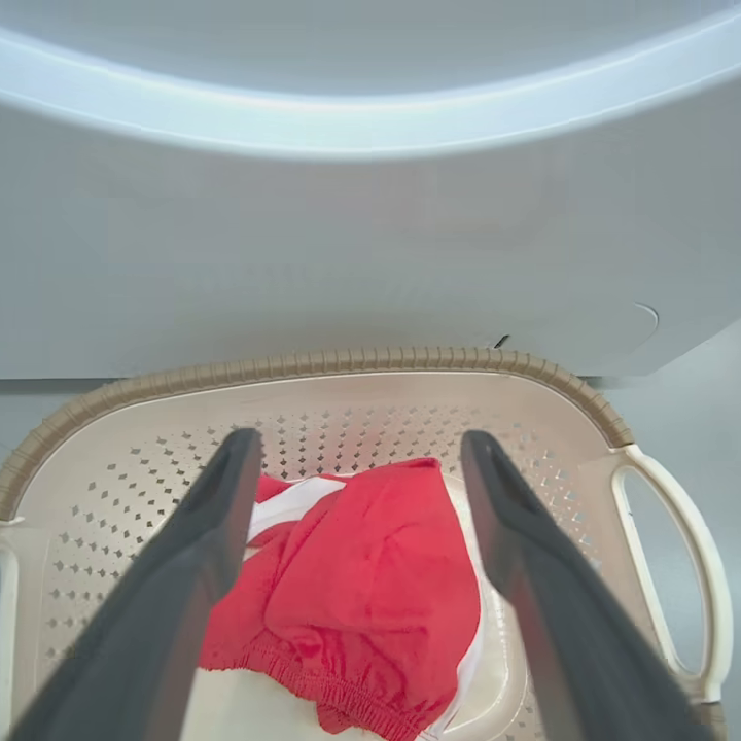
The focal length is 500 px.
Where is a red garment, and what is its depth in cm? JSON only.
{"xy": [346, 615], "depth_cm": 21.5}
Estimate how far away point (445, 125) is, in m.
0.16
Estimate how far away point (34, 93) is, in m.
0.14
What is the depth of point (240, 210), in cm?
18.4
